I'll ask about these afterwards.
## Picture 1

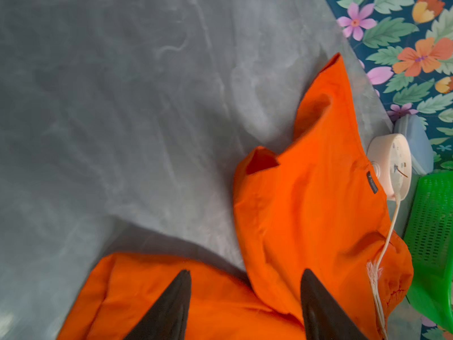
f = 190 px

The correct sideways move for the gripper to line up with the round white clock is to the right.
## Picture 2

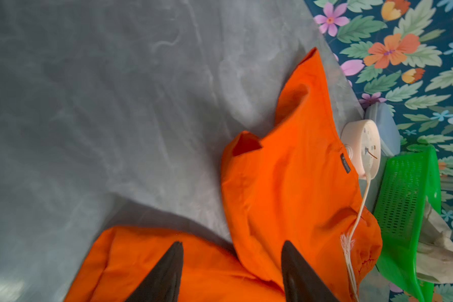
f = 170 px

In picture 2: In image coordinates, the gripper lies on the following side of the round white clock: left.
